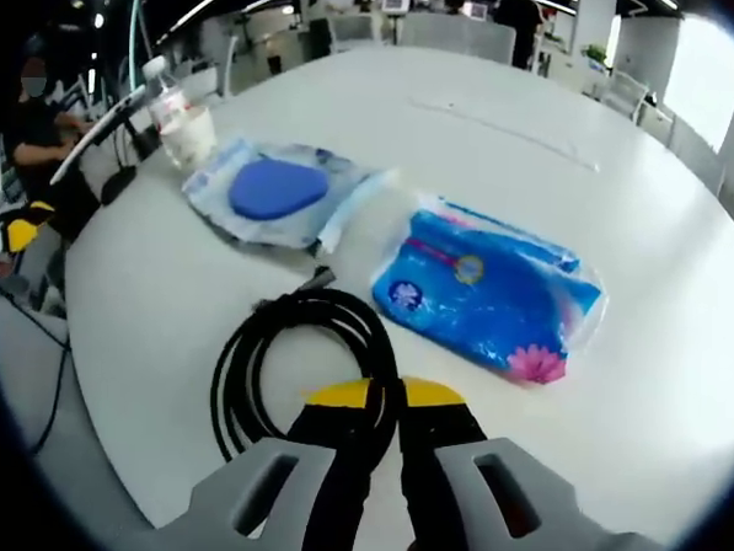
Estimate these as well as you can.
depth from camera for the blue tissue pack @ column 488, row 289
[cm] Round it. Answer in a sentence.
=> The range from the camera to the blue tissue pack @ column 488, row 289 is 15 cm.
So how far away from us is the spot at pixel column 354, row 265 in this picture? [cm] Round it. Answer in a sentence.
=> Measured from the camera, the spot at pixel column 354, row 265 is 17 cm away.
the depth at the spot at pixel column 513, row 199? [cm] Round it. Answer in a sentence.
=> Seen from the camera, the spot at pixel column 513, row 199 lies at a depth of 20 cm.
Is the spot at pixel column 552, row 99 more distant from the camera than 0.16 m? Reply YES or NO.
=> YES.
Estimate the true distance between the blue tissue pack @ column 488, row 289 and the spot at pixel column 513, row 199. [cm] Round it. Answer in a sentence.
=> Taking depth into account, the blue tissue pack @ column 488, row 289 and the spot at pixel column 513, row 199 are 11 cm apart.
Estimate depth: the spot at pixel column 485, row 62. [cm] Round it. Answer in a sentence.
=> The estimated depth of the spot at pixel column 485, row 62 from the camera is 54 cm.
